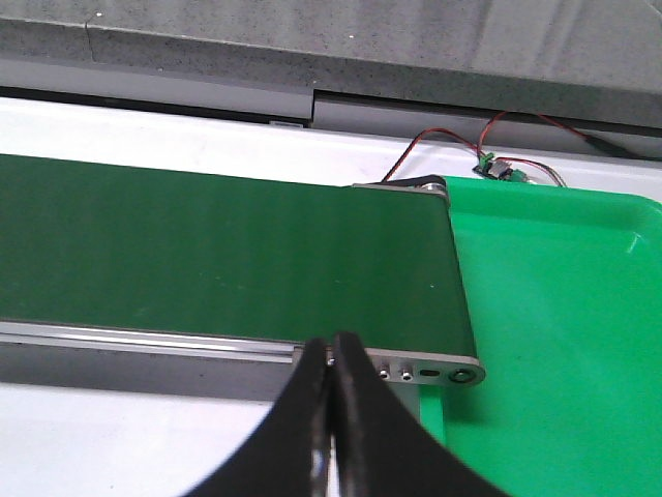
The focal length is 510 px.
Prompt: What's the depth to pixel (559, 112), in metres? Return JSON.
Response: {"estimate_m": 0.532}

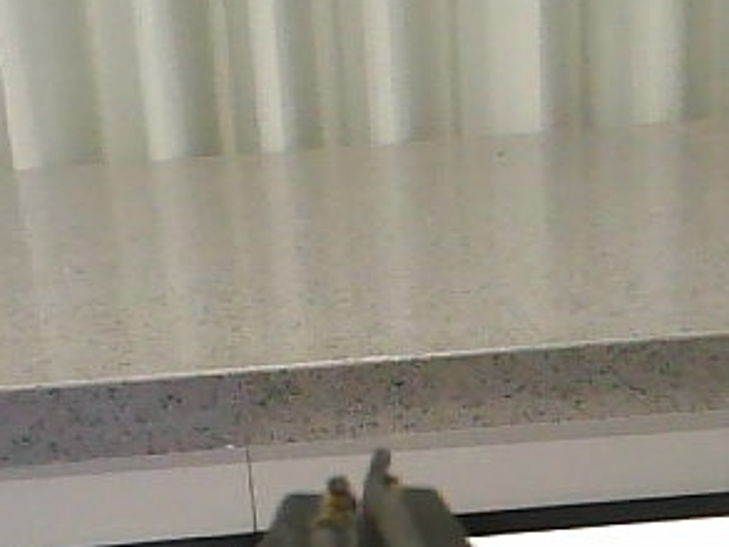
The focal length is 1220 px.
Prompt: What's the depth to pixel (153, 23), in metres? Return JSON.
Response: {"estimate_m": 1.018}

